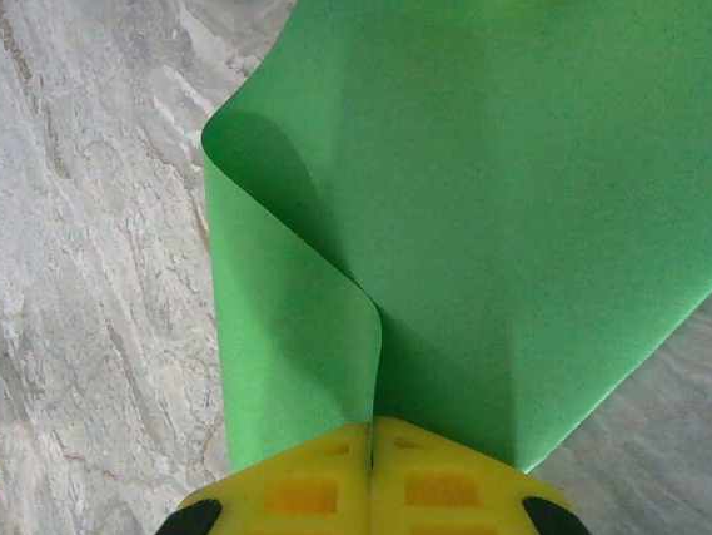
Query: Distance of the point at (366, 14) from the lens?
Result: 9.2 cm
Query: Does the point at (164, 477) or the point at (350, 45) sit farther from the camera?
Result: the point at (164, 477)
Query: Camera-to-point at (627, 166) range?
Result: 6.8 cm
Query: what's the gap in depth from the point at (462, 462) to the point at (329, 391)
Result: 2.7 cm
